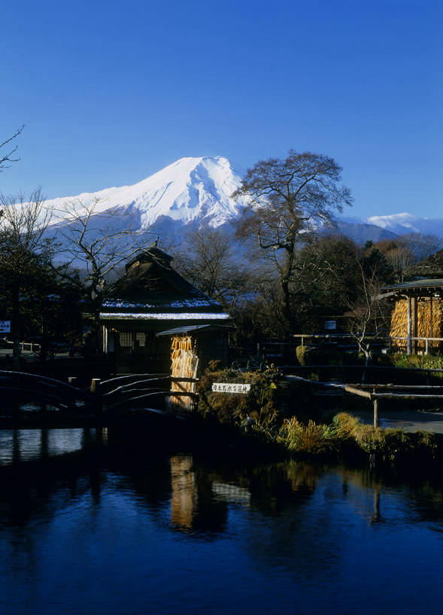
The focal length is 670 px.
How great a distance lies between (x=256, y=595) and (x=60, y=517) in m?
4.82

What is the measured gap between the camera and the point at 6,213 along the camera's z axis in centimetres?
3831

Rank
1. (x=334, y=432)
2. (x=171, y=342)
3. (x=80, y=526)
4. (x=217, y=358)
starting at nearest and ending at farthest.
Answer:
1. (x=80, y=526)
2. (x=334, y=432)
3. (x=217, y=358)
4. (x=171, y=342)

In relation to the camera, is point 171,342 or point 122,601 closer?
point 122,601

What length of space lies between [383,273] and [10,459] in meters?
41.8

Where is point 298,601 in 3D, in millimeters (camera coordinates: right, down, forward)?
(1052, 3995, 9039)

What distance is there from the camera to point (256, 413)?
58.1 ft

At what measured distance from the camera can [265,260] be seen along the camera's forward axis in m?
52.5

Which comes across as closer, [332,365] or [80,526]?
[80,526]

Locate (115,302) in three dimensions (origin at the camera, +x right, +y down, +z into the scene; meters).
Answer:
(-5.75, -0.24, 36.06)

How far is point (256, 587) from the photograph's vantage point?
9.50 m

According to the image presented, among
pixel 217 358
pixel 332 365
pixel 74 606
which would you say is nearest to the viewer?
pixel 74 606

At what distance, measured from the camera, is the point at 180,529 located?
11922 millimetres

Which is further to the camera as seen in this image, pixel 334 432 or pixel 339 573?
pixel 334 432

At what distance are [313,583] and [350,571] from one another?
0.78m

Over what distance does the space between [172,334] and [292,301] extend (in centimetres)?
2683

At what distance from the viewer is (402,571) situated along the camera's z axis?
10141 mm

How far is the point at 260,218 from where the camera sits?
48.2 m

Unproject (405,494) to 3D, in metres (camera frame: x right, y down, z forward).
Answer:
(3.78, 3.84, 13.65)

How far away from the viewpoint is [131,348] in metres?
36.7

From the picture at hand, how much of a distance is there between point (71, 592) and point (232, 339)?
31.4m

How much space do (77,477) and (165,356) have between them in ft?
61.4

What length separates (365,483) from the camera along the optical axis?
47.5 ft
